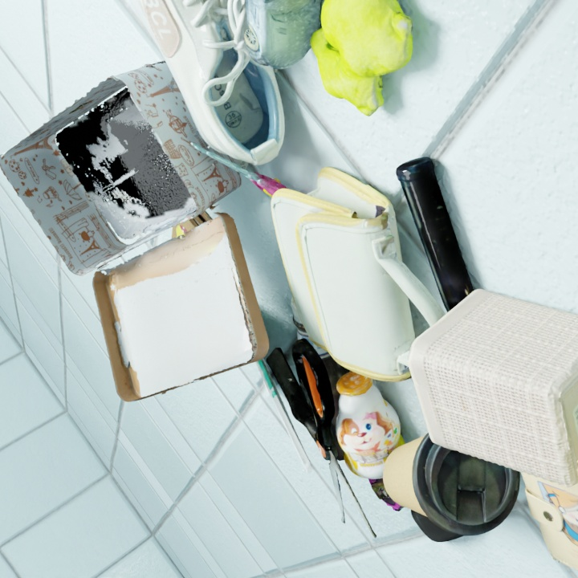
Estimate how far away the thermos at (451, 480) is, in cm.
63.5
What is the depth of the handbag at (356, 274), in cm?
58.0
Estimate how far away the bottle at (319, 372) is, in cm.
75.4
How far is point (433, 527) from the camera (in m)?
0.729
